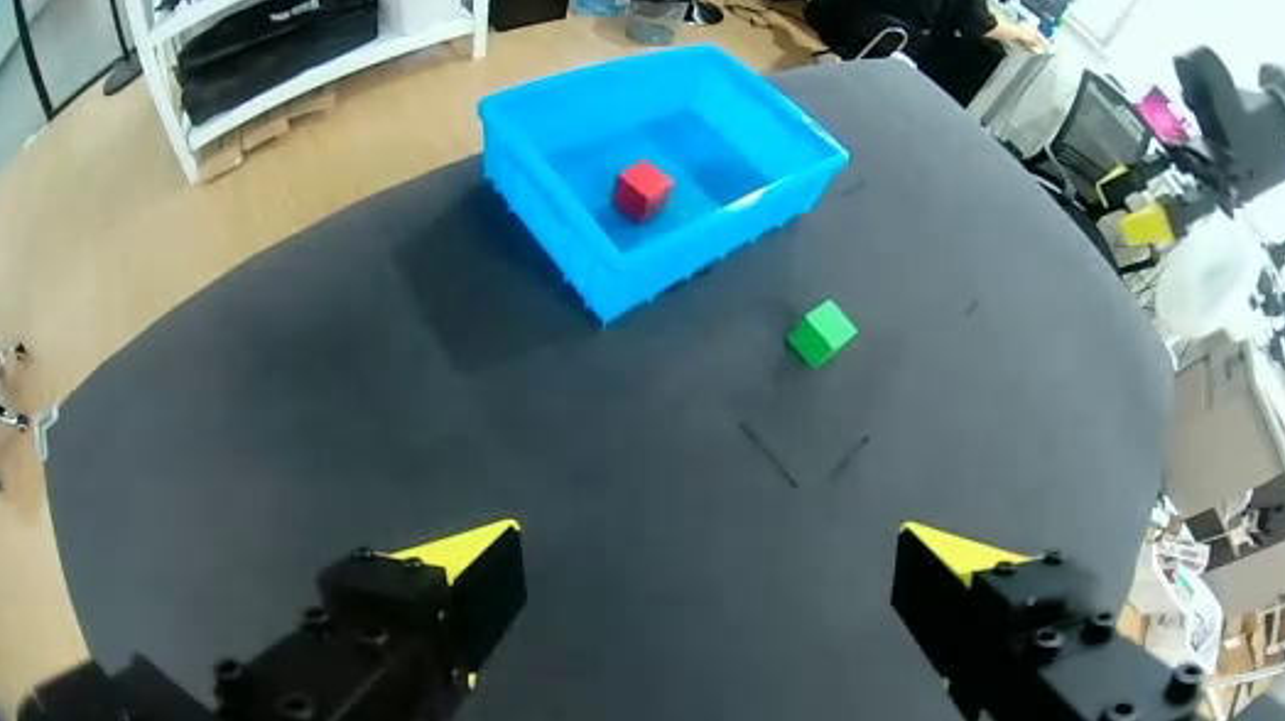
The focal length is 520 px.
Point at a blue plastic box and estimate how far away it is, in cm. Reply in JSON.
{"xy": [746, 158], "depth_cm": 43.7}
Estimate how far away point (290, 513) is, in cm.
20.2
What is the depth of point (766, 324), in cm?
35.5
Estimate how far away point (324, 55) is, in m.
1.068
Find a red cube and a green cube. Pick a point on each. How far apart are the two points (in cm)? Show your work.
Red cube: pixel (643, 185), depth: about 34.1 cm
Green cube: pixel (822, 332), depth: about 33.0 cm
Offset across the image: about 15.6 cm
Depth offset = 34.1 - 33.0 = 1.1 cm
Distance = sqrt(offset across the image^2 + depth offset^2) = sqrt(15.6^2 + 1.1^2) = 15.6 cm
